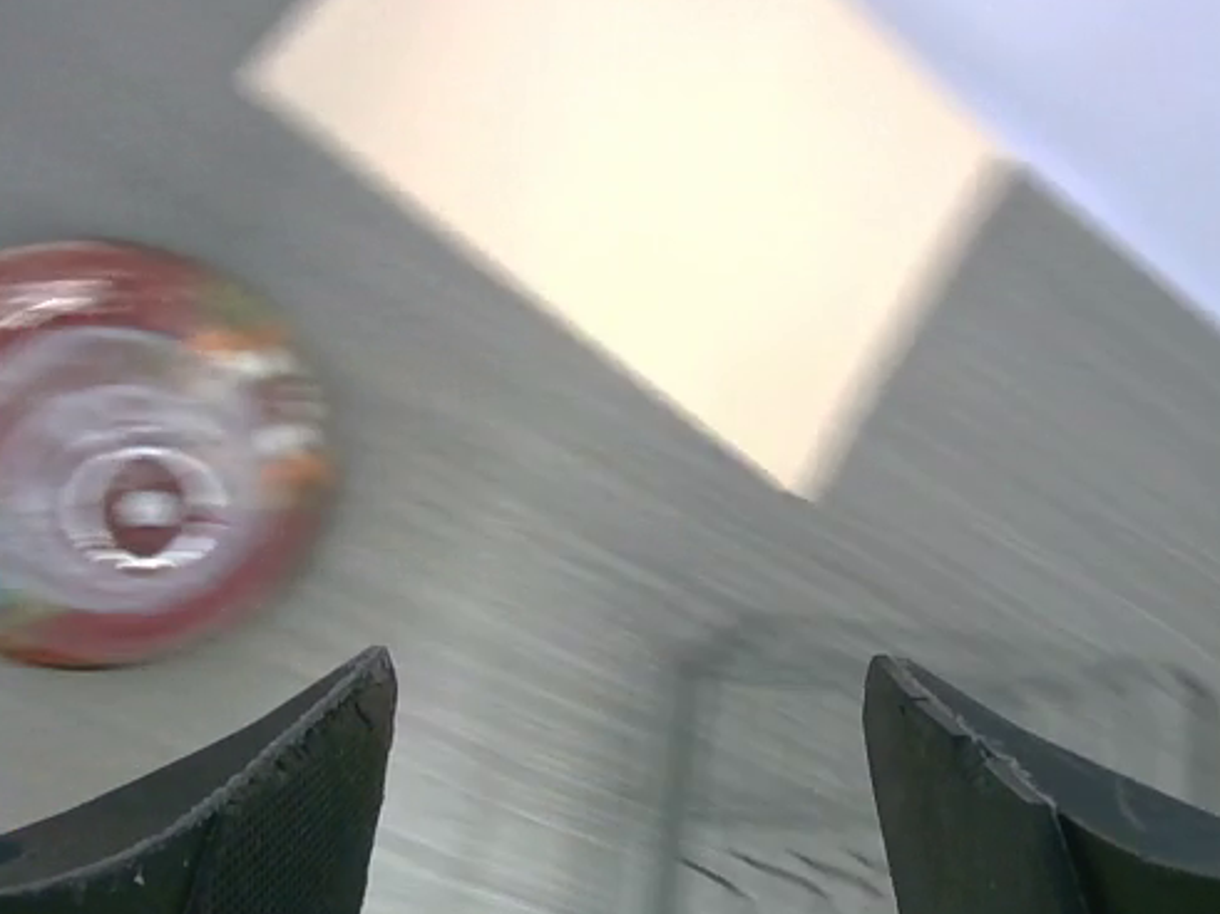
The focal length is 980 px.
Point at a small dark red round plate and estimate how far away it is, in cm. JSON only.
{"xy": [98, 468], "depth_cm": 36.7}
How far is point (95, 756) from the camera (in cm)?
36.2
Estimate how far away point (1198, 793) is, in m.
0.593
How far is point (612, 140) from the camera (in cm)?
47.5
